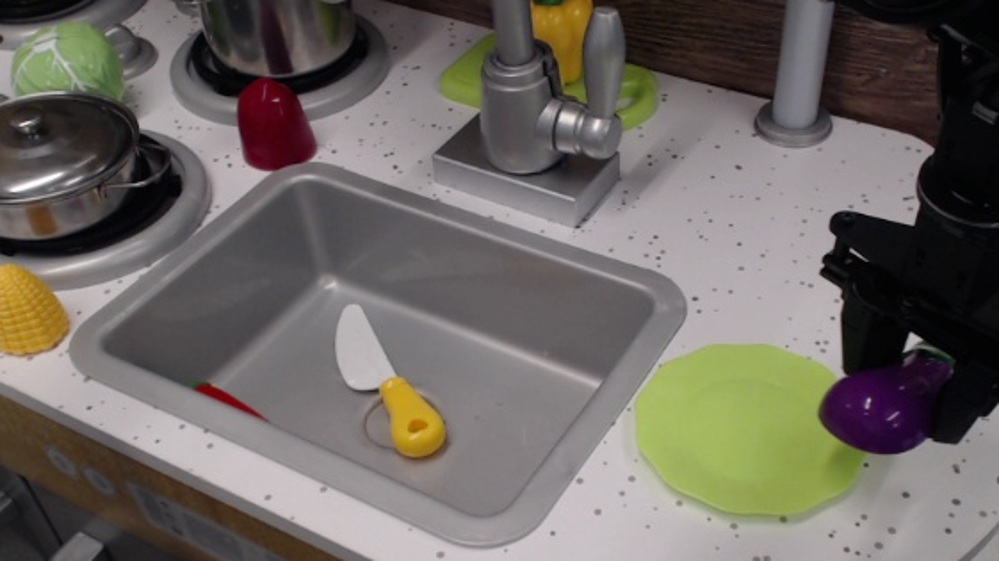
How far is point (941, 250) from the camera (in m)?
0.370
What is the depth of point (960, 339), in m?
0.394
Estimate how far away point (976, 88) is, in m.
0.332
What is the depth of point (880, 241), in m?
0.405
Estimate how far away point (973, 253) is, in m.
0.360
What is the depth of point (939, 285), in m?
0.379
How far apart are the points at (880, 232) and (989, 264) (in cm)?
5.5
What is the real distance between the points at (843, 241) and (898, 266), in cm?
2.8
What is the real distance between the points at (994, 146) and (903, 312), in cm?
9.0
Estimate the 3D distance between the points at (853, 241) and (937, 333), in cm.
4.6
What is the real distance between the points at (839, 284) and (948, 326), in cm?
4.7
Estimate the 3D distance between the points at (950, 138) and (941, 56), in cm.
2.6
